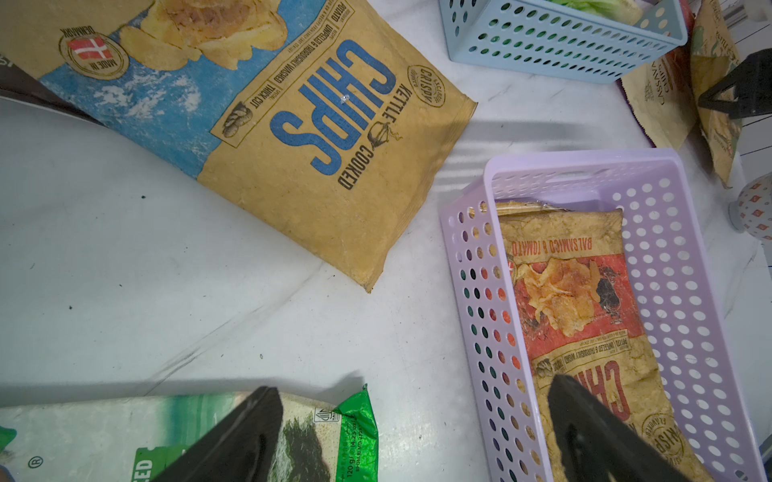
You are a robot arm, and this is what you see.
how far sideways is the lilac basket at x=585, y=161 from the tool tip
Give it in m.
0.148 right
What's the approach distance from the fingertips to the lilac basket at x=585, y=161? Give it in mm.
157
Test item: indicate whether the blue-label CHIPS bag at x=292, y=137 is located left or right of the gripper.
left
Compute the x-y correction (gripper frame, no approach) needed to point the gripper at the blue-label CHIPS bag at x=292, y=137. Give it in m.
0.076 left, 0.063 up
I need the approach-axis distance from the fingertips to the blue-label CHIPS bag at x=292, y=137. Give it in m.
0.142
